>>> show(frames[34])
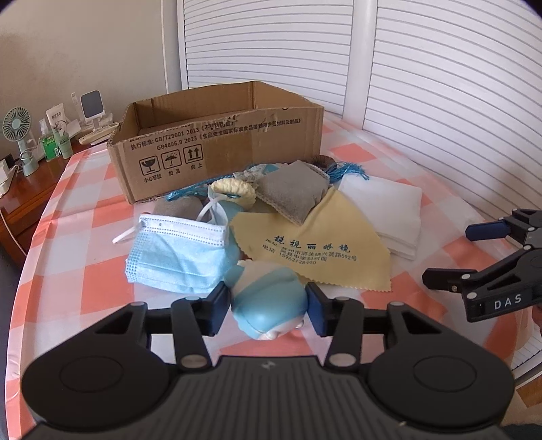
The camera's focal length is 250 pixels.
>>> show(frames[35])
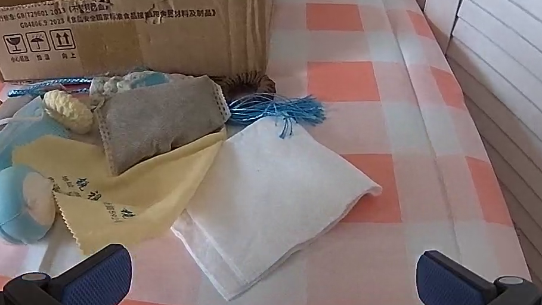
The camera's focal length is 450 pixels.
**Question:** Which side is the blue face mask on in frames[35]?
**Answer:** left

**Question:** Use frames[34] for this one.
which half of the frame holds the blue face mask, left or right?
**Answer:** left

